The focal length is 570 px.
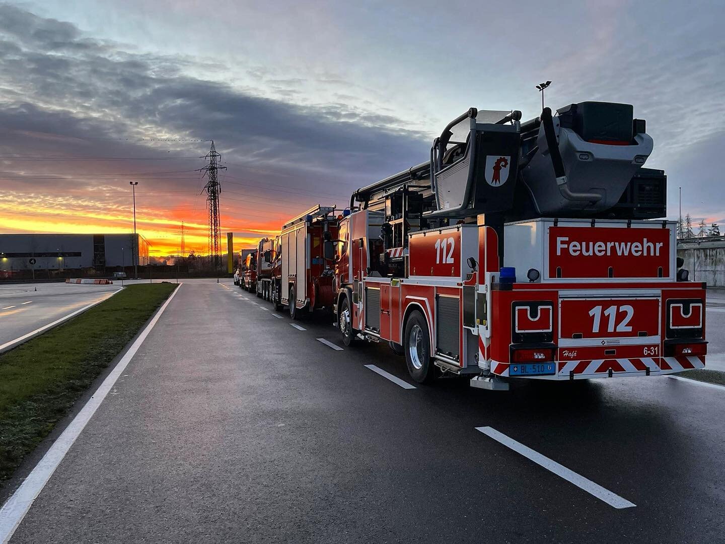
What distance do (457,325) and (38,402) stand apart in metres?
5.08

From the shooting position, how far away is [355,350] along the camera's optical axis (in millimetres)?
10922

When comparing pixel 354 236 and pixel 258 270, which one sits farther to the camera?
pixel 258 270

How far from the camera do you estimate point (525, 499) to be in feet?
12.8

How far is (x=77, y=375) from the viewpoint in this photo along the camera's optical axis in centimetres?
848

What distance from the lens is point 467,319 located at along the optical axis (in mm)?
6250

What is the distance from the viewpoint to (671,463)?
4.64 m

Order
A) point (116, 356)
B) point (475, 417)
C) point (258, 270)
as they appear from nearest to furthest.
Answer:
point (475, 417), point (116, 356), point (258, 270)

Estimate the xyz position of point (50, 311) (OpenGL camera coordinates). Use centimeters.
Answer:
(-1183, -150, -2145)

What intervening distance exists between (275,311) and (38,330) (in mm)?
8074

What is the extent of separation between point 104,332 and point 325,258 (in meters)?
5.92

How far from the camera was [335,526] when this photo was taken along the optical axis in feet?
11.6

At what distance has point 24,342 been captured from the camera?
40.5 ft

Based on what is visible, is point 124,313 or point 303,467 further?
point 124,313

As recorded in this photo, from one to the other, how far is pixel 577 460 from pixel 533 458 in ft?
1.18

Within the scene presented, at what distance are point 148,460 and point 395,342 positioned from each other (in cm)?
443

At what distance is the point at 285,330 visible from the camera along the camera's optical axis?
14.5 metres

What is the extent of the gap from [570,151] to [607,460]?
119 inches

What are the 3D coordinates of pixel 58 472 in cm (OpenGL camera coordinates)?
(-240, -158, -447)

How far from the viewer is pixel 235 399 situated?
6.95 metres

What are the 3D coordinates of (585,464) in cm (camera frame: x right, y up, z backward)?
(182, -157, -462)

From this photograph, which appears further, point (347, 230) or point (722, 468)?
point (347, 230)

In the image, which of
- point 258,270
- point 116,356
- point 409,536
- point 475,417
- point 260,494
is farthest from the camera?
point 258,270
